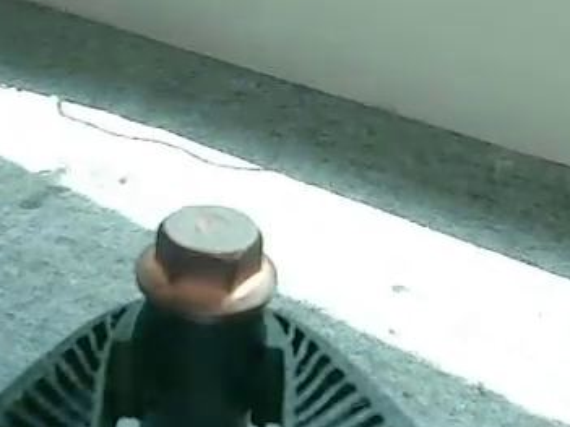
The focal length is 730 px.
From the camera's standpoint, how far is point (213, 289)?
107 mm

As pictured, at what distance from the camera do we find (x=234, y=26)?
538mm

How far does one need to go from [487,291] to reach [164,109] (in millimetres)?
237

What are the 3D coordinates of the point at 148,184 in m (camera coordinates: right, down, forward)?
(-0.075, -0.016, 0.399)

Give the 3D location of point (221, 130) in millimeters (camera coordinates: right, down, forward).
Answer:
(-40, -52, 458)

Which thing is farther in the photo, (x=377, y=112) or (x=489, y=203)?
(x=377, y=112)

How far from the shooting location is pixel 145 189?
393 millimetres

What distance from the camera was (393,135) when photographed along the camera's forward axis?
47.5cm

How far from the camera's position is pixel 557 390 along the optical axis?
1.002 feet

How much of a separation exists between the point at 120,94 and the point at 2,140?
93 mm

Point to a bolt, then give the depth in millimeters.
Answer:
[207,260], 105 millimeters

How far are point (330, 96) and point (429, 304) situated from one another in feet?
0.716

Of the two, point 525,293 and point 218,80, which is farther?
point 218,80

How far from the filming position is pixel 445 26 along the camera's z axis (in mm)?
463

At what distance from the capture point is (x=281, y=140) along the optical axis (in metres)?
0.456

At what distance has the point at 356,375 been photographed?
106mm

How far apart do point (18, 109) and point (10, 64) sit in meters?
0.074

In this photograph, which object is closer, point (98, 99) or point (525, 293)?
point (525, 293)
